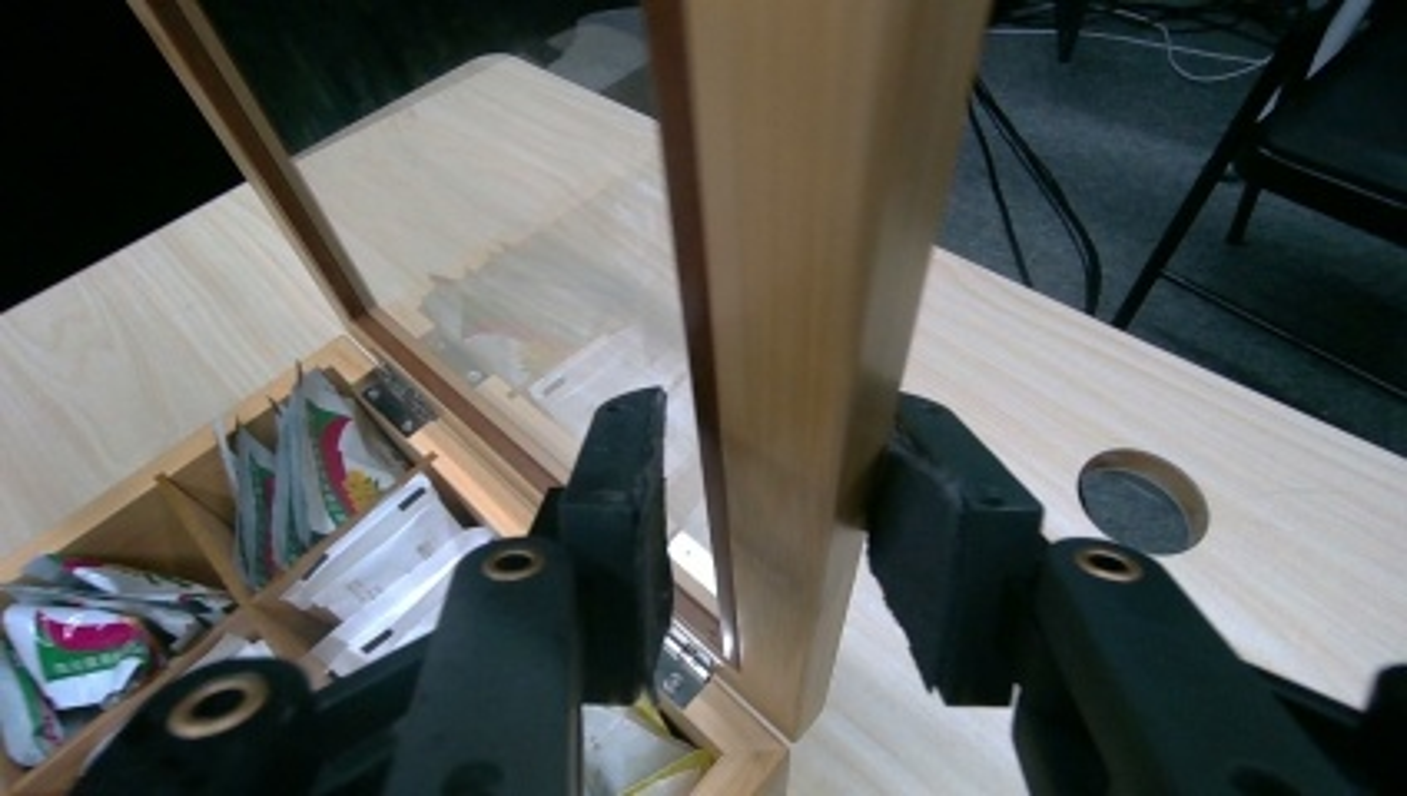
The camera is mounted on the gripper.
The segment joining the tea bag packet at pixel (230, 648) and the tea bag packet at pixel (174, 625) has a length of 1.9 centimeters.
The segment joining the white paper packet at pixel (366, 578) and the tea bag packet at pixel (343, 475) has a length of 4.1 centimeters.
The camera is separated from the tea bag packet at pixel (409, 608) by 22.3 centimeters.
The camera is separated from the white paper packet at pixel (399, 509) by 23.9 centimeters.
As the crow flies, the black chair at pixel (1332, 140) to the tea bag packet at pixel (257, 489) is 100.1 centimeters.
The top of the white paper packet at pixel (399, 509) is 7.5 centimeters above the table.
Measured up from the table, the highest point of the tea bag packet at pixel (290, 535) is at 8.1 centimeters.
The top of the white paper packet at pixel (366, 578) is 6.4 centimeters above the table.
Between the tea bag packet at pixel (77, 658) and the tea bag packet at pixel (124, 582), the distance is 2.5 centimeters.
